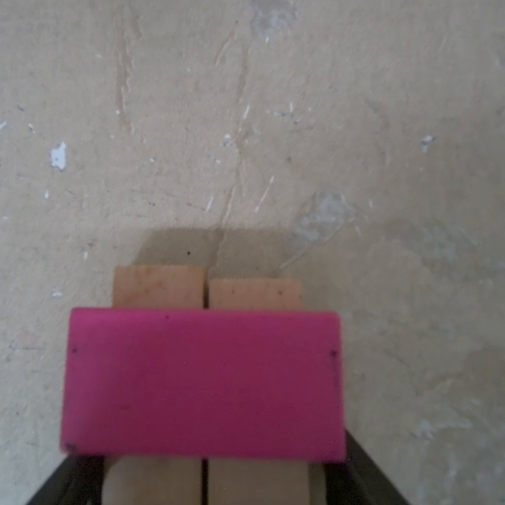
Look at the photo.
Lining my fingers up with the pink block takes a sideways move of 0.005 m left.
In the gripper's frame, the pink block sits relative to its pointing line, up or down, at 0.030 m up.
